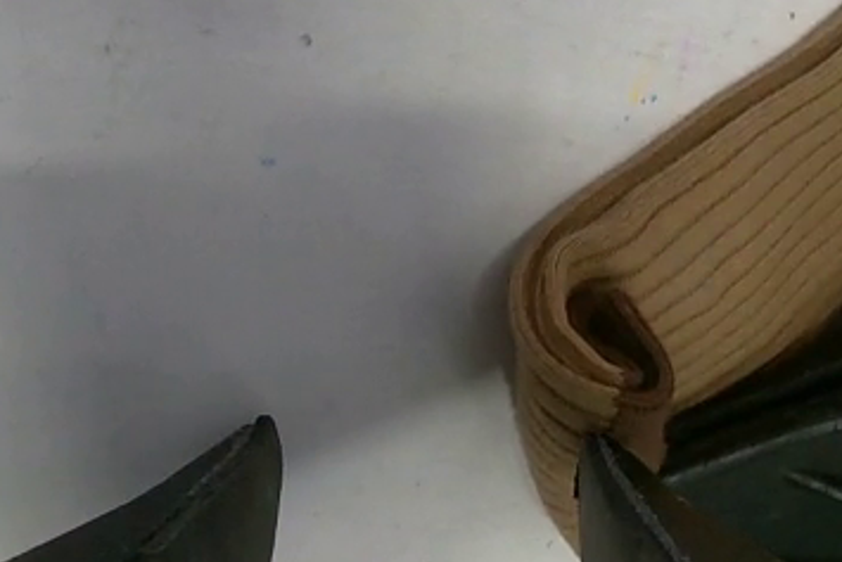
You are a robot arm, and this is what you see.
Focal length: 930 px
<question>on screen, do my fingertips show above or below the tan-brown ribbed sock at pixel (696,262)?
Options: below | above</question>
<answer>below</answer>
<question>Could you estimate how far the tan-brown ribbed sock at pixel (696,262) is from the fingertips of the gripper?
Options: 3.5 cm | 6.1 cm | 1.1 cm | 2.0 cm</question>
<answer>6.1 cm</answer>
